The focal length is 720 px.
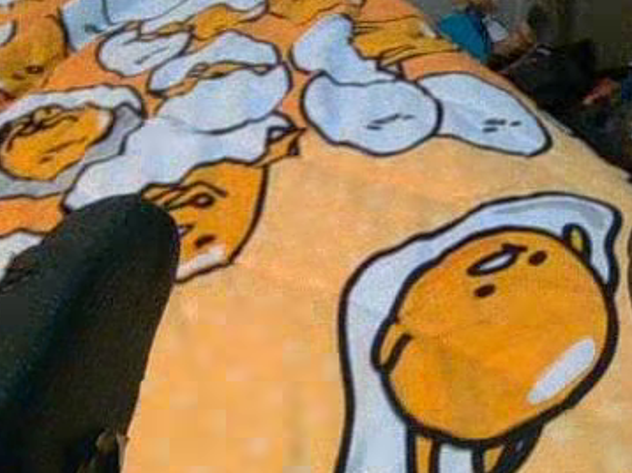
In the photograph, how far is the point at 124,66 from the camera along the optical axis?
730 mm

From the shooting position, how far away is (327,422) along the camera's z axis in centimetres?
34.7

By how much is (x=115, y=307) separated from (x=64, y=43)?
782mm

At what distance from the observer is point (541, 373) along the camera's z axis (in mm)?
353

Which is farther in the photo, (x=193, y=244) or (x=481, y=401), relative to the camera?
(x=193, y=244)

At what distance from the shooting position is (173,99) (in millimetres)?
641

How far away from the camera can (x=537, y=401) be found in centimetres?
34.2

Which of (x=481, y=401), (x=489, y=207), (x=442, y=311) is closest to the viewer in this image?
(x=481, y=401)

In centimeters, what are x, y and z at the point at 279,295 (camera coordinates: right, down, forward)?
(-2.0, 3.4, 41.6)

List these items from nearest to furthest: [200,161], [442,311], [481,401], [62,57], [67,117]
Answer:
[481,401] < [442,311] < [200,161] < [67,117] < [62,57]

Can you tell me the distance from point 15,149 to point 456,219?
0.393 metres

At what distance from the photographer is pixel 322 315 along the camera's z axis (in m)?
0.399

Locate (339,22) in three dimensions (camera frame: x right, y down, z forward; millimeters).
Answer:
(25, -219, 721)

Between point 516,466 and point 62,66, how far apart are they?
0.625 metres

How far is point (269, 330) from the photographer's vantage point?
39.6cm

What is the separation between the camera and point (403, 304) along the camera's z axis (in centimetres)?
39.6

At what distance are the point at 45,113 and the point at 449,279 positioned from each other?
0.438 meters

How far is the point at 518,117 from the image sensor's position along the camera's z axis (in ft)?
1.806

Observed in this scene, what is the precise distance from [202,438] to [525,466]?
149 mm

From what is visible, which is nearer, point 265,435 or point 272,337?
point 265,435

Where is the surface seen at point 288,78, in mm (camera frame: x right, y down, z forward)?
(-24, -140, 634)

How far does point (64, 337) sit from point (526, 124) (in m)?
0.518

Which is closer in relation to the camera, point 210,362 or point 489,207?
point 210,362
